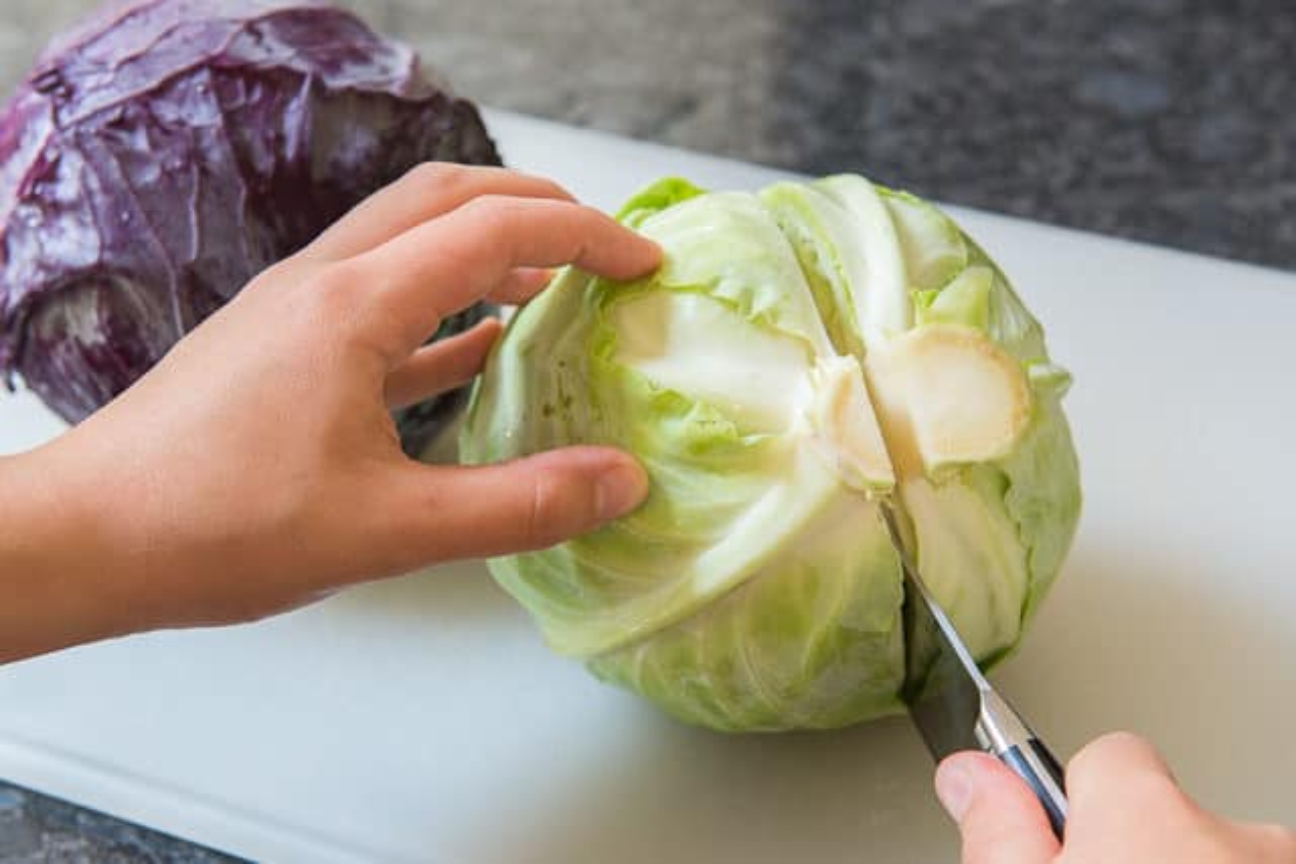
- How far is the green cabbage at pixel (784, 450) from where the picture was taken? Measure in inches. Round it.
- 27 inches.
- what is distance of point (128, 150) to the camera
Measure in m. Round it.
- 0.79 meters.
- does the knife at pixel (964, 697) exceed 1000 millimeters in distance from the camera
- No.
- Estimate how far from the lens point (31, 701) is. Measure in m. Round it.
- 0.79 meters.
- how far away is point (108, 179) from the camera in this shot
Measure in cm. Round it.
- 79 centimeters.
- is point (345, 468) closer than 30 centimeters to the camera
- No.
